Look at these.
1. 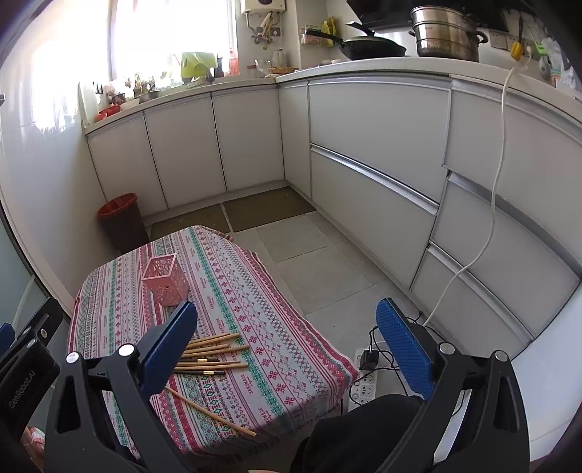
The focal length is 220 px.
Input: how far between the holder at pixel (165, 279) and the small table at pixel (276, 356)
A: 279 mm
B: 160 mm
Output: A
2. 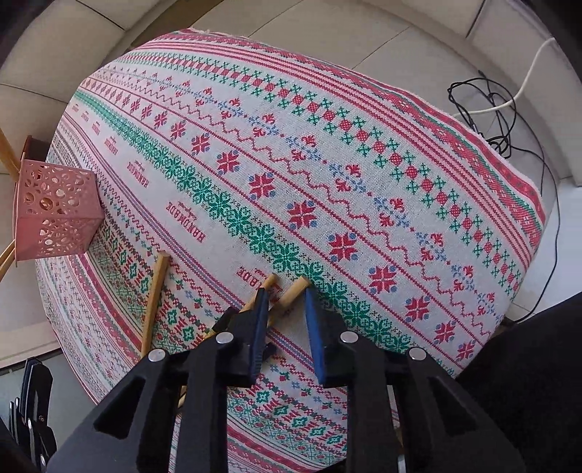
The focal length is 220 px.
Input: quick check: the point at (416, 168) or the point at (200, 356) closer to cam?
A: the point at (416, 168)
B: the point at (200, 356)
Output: B
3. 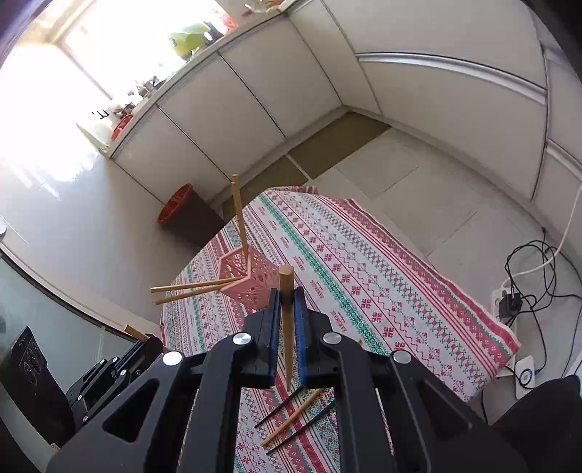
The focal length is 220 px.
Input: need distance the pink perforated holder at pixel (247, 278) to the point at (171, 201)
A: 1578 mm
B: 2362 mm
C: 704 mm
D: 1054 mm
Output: D
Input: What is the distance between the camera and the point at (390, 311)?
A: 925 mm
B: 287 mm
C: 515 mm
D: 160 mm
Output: B
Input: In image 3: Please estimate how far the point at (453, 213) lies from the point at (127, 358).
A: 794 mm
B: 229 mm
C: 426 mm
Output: A
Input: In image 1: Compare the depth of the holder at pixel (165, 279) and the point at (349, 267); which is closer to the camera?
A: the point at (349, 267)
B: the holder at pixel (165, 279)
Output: B
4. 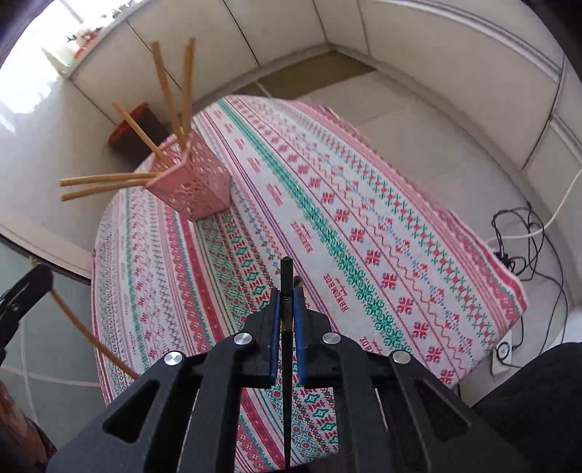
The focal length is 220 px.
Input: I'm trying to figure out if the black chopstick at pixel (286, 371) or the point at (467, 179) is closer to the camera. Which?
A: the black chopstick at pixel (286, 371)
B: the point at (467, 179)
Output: A
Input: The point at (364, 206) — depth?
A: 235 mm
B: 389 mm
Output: A
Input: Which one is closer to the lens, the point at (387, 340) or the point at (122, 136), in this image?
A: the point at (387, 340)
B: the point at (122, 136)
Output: A
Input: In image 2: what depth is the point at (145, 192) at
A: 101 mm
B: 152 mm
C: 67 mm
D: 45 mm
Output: B
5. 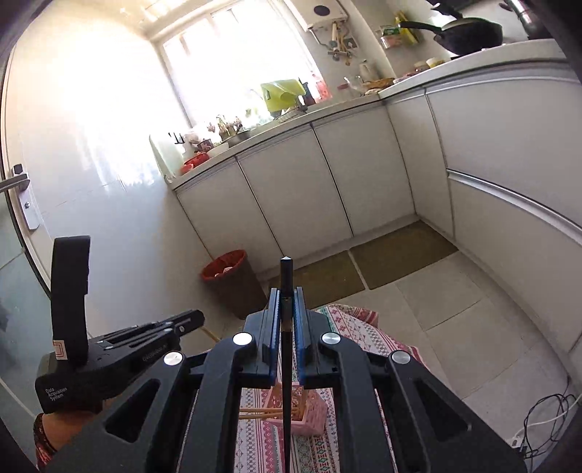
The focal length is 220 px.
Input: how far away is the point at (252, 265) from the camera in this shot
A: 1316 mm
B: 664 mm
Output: A
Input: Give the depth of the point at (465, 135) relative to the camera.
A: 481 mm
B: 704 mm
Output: A
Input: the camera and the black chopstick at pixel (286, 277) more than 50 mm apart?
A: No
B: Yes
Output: B
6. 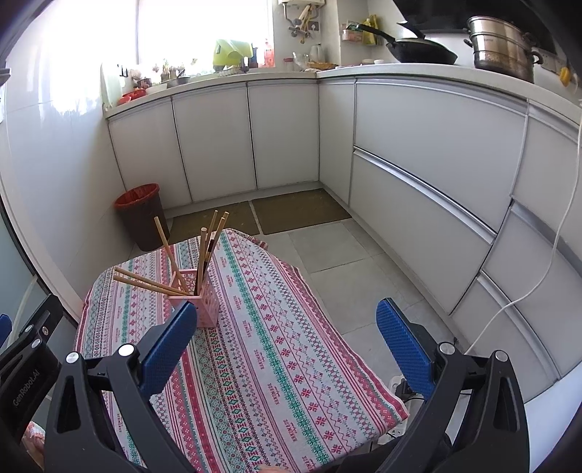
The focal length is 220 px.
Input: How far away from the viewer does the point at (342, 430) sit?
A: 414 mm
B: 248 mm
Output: B
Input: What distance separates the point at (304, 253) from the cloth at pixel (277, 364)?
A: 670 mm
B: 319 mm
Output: A
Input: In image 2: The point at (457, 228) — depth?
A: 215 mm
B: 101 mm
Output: B
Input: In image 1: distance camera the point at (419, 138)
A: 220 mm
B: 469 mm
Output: B
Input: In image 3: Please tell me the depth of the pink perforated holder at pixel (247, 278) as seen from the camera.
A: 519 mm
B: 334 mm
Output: B
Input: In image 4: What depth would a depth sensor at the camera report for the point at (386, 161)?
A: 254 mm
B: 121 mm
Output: A
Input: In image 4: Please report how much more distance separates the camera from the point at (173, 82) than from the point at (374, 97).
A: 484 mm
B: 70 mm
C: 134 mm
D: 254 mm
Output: C
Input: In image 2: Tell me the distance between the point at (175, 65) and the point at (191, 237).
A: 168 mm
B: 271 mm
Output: A
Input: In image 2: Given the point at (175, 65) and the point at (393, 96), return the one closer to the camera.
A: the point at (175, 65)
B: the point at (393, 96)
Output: B
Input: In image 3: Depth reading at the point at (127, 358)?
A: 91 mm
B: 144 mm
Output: B
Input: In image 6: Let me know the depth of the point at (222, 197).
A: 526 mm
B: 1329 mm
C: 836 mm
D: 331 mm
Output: B
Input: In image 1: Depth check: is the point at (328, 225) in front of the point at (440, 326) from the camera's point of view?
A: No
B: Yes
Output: A
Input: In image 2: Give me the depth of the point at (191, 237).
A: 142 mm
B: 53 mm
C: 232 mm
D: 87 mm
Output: A
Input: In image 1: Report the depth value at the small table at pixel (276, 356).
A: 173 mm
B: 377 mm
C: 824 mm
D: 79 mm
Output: B
